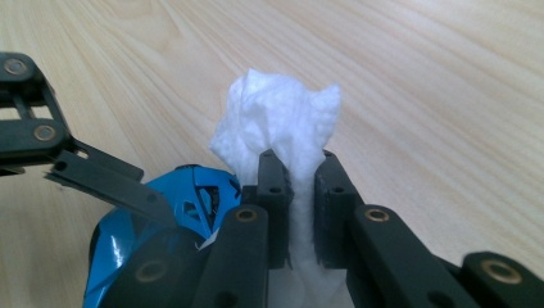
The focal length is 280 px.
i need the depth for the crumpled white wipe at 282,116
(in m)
Roughly 0.086m
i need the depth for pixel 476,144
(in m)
Roughly 0.123m
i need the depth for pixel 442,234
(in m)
Roughly 0.109m
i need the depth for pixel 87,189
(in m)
Roughly 0.083m
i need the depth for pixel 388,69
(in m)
Roughly 0.152m
